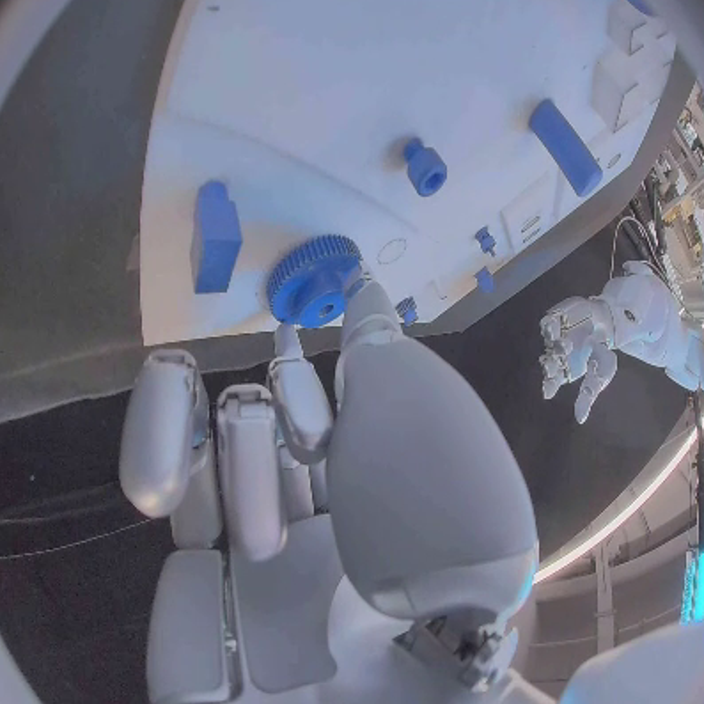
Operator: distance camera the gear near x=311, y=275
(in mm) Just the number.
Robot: 111
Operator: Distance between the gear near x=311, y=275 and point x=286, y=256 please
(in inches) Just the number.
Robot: 0.6
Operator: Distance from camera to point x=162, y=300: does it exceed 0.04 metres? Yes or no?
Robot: yes
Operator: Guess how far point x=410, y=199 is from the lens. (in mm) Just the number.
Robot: 102
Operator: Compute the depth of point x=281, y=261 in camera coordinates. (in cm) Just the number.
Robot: 11.0
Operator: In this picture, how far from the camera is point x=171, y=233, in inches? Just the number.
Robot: 2.7
